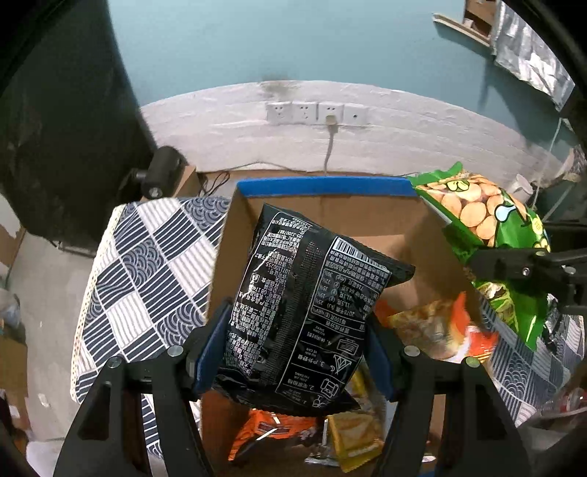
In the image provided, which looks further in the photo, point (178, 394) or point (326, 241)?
point (326, 241)

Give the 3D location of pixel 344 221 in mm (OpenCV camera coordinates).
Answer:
(67, -34, 286)

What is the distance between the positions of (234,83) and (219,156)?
1.083 ft

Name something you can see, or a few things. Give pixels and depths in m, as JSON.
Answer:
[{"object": "open cardboard box", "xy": [323, 206], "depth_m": 0.262}, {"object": "black bag", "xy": [305, 312], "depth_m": 0.095}]

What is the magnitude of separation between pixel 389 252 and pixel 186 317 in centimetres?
29.7

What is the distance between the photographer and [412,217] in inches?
10.50

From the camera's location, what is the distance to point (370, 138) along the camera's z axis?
28.23 inches

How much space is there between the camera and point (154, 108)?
608mm

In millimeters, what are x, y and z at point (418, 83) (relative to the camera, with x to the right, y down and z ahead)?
(402, -525, 489)

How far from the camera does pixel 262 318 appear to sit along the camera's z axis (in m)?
0.097

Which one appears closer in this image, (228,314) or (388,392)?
(388,392)

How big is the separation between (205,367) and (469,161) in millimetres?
1100

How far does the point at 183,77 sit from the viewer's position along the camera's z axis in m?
0.523

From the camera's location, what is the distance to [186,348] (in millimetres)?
75

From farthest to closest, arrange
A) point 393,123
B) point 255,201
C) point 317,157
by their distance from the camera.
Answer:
point 317,157 > point 393,123 > point 255,201

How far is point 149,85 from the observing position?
0.523 m

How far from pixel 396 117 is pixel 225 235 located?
73.9cm

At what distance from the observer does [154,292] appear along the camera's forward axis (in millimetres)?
291
